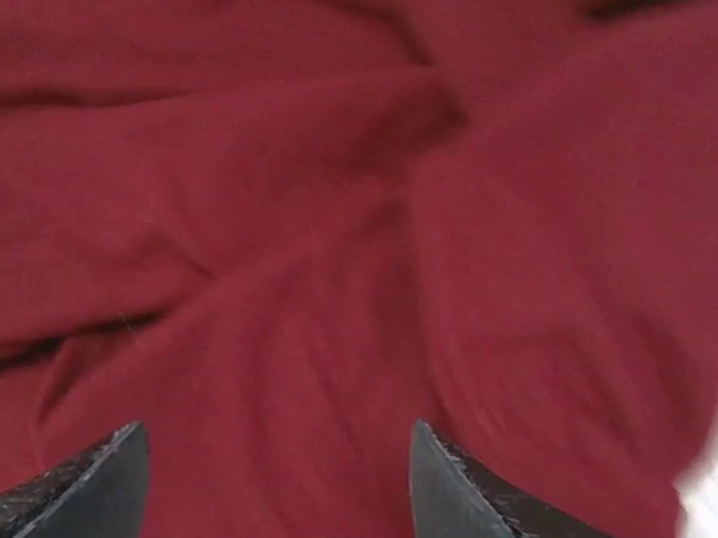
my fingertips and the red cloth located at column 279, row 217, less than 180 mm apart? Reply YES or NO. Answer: YES.
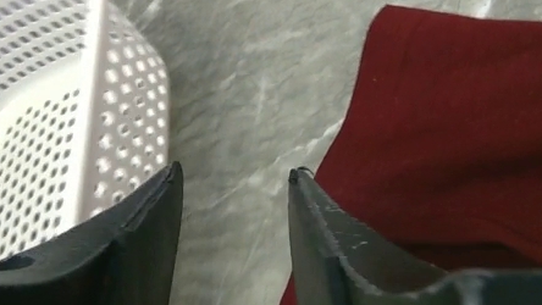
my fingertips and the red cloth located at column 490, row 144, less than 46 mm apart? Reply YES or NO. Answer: NO.
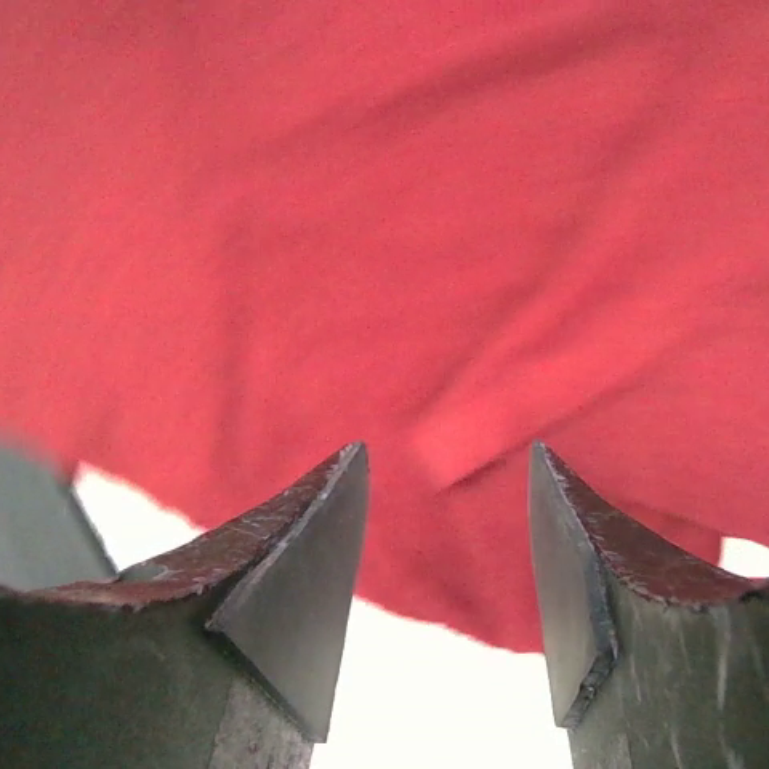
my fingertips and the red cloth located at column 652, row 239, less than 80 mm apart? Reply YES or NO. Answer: NO.
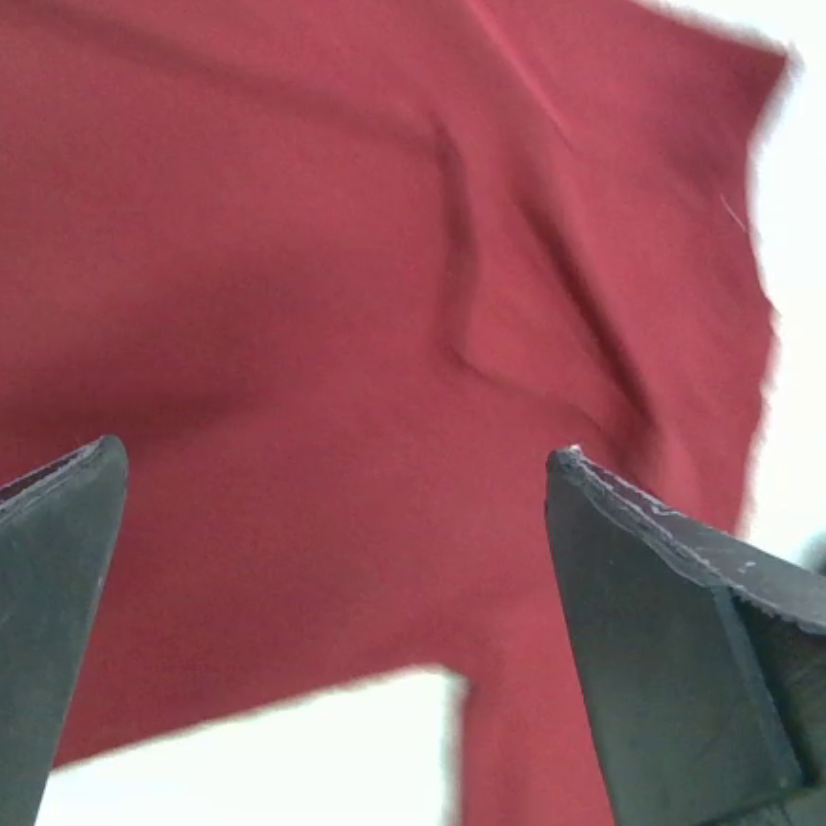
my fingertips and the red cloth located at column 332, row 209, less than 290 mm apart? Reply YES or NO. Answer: YES.
